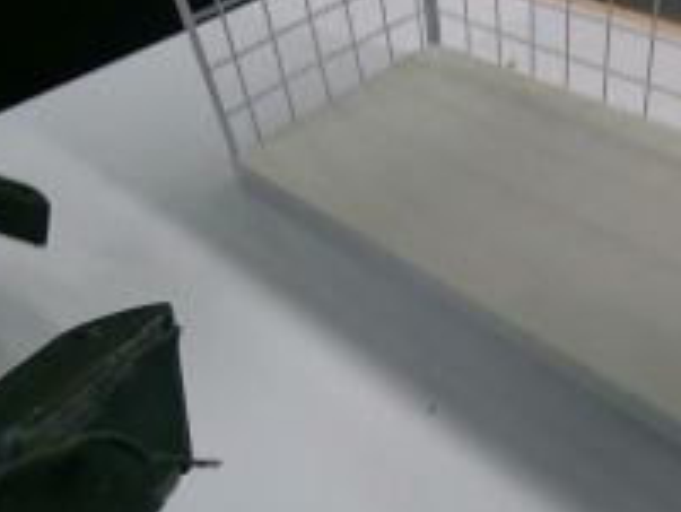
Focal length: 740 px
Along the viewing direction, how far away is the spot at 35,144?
roughly 48.2 cm
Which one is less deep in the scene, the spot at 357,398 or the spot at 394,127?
the spot at 357,398
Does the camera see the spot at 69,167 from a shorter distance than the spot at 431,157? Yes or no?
no
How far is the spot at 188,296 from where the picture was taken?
roughly 35.3 cm
